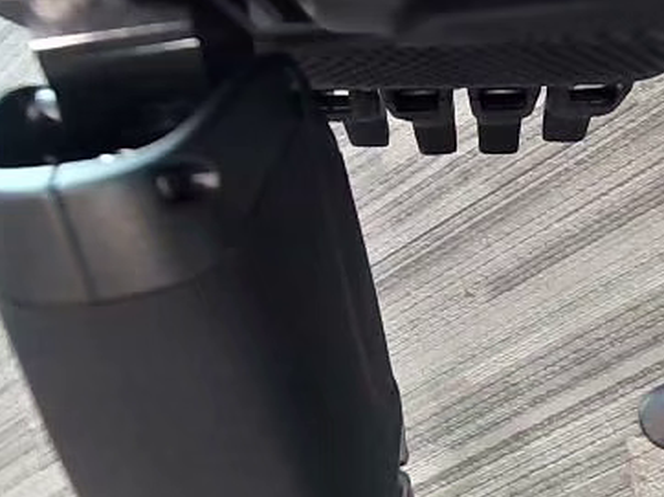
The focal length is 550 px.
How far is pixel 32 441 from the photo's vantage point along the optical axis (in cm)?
89.4

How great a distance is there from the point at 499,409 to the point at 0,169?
594mm

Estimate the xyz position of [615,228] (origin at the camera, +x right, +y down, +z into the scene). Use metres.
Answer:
(0.294, -0.020, 0.537)

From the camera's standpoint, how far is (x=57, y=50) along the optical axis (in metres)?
0.050

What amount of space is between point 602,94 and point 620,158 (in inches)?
20.54

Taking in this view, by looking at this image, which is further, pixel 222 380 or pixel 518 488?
pixel 518 488

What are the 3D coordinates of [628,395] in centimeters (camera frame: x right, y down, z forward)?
(29.4, 14.8, 51.8)

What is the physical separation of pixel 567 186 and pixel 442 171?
14.6 cm

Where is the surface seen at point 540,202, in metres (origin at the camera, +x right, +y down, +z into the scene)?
(0.227, -0.050, 0.578)

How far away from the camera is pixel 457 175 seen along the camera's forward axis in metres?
0.629

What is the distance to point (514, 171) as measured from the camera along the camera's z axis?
59.6 cm

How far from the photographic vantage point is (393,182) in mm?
668

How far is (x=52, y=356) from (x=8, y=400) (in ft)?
3.311

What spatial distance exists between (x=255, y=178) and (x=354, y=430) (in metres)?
0.030

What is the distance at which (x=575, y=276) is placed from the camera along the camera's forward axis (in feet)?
1.813

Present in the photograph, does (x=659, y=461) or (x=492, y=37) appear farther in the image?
(x=659, y=461)

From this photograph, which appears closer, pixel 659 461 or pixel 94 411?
pixel 94 411

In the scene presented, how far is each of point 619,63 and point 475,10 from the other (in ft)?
0.093

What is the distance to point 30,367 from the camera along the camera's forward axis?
0.049 metres

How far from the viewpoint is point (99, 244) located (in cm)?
4.5

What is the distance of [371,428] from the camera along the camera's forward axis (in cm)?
6.7
